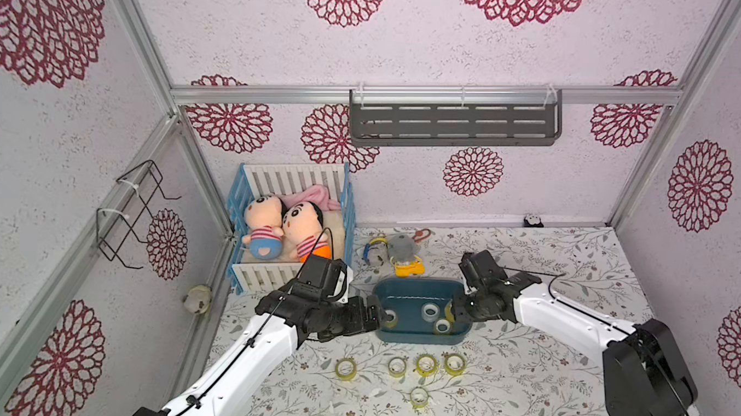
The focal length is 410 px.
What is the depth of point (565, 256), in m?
1.176
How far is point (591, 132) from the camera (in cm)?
106.5
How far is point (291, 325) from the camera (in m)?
0.559
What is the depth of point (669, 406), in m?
0.496
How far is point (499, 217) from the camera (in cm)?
127.9
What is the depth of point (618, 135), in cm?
106.9
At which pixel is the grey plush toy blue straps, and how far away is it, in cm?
(376, 251), 111.2 cm
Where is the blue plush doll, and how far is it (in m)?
(264, 215), 1.074 m
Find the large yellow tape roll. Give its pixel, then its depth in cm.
(346, 369), 94.5 cm
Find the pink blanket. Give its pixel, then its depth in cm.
(319, 194), 112.6 cm
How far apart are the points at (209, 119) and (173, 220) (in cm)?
26.6
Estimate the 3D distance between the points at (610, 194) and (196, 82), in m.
1.139
